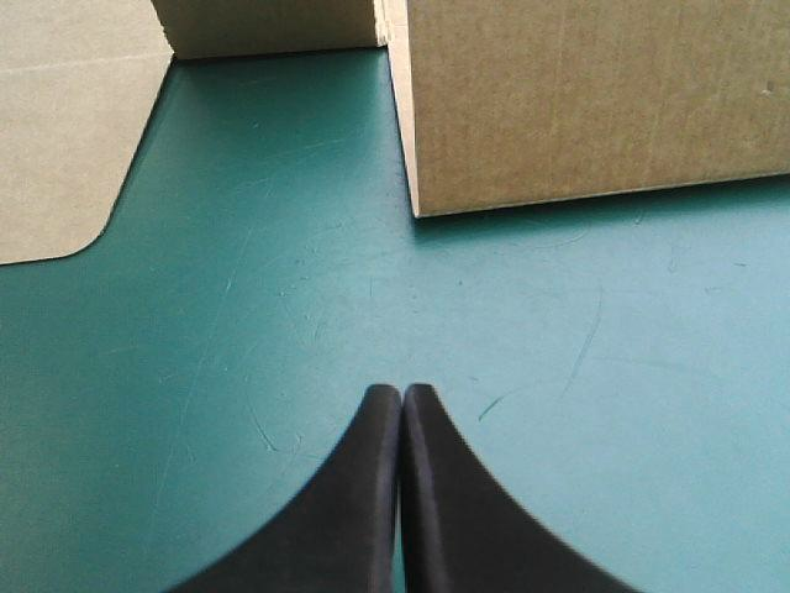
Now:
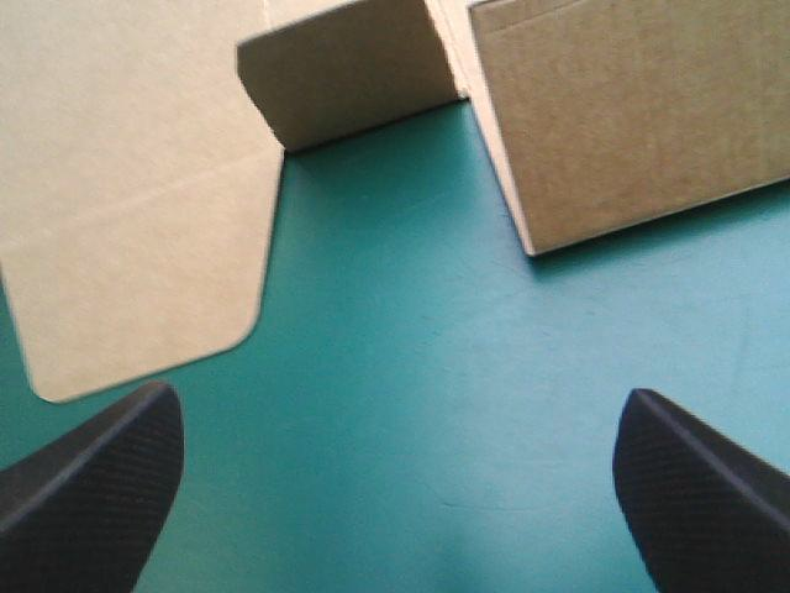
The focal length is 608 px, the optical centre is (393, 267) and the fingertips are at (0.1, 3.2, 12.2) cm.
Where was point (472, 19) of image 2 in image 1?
out of view
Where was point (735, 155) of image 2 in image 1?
[625, 155]
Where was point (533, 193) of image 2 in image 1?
[433, 154]
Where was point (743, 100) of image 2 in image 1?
[645, 103]
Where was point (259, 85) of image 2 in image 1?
out of view
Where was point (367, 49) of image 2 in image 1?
out of view
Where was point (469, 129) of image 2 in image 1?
[381, 79]
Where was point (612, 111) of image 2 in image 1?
[525, 86]
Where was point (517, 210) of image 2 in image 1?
[413, 169]
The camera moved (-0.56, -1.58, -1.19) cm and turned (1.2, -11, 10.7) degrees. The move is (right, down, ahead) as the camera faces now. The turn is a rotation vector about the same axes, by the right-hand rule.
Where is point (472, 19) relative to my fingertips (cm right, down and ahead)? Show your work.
Match in image 1: out of view, so can't triangulate
Depth by eye ≈ 19.3 cm
Right of the camera = (x − centre x) × depth / focal length = (472 − 393) × 19.3 / 608 = 2.5 cm
Down from the camera = (y − centre y) × depth / focal length = (19 − 267) × 19.3 / 608 = -7.9 cm
From the fingertips = (right, down, depth) − fingertips = (2.5, -7.9, 19.3) − (0.1, 3.2, 12.2) = (2.4, -11.1, 7.1) cm
Between the fingers? no
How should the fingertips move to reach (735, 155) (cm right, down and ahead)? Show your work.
Match in image 1: (625, 155)
Lens distortion: small
With the camera's turn undone = (625, 155) rotated by (-1.2, 11, -10.7) degrees = (742, 102)
Shift in y = 102 − 155 = -53 px
Pixels from centre = 102 − 267 = -165 px
Depth = (focal length × move down − pixels from centre × move ahead) / shift = (608 × (-1.58) − (-165) × (-1.19)) / (-53) = (-960.64 − 196.35) / (-53) = -1156.99 / (-53) = 21.8 cm
Right of the camera ≈ 12.0 cm
Down from the camera ≈ -4.0 cm
From the fingertips = (right, down, depth) − fingertips = (12.0, -4.0, 21.8) − (0.1, 3.2, 12.2) = (11.9, -7.2, 9.6) cm
Between the fingers? no
